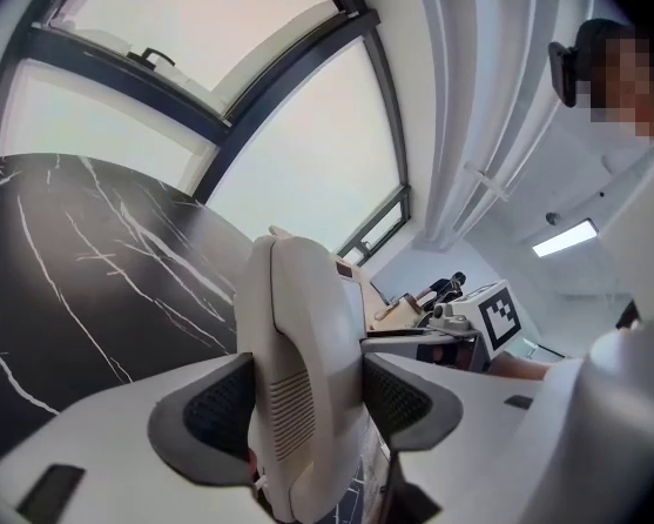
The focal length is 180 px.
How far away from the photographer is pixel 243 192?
2.844 feet

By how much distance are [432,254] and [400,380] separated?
3813 millimetres

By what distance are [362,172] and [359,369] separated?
59.24 inches

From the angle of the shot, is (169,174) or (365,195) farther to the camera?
(365,195)

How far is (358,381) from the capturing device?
0.096m

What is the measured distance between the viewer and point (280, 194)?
1036 mm

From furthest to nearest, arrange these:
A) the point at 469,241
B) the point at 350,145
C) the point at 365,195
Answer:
the point at 469,241
the point at 365,195
the point at 350,145

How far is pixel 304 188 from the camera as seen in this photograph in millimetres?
1124

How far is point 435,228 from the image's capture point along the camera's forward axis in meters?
2.817

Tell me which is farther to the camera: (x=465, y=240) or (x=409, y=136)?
(x=465, y=240)

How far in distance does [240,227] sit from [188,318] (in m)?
0.954

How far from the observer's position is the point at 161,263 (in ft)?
0.649

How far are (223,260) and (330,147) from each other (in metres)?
1.005

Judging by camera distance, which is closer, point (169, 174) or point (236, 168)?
point (169, 174)

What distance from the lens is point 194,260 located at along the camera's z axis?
25.8 centimetres

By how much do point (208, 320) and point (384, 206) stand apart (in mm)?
2000

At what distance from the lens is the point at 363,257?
111.32 inches

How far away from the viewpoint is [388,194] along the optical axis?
186.6cm

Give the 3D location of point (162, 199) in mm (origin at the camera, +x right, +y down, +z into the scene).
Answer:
(-358, -144, 287)

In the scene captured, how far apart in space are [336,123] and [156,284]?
44.84 inches

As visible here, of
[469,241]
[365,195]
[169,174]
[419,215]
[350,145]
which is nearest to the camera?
[169,174]

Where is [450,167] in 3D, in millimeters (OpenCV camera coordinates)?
(1147, -872, 1375)

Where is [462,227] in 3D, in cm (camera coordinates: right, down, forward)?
(174.4, -45.3, 200.4)
